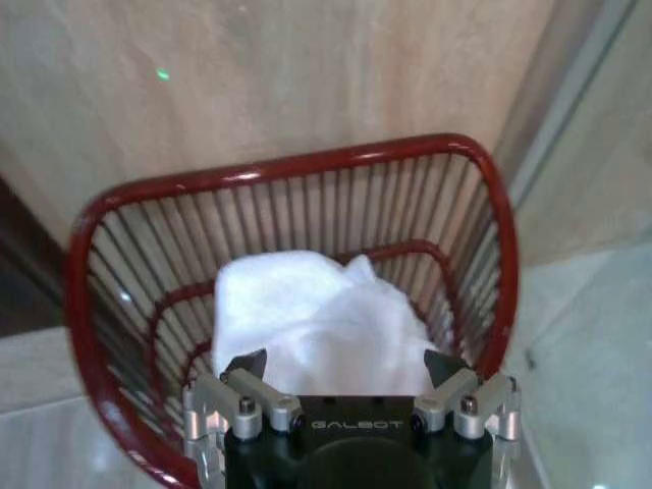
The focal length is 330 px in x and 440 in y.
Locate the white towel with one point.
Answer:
(316, 321)

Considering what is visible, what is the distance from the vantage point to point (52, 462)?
59.7 cm

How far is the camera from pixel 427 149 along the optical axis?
35.2cm

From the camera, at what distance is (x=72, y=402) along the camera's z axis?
63.4cm

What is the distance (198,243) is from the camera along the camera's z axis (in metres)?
0.341
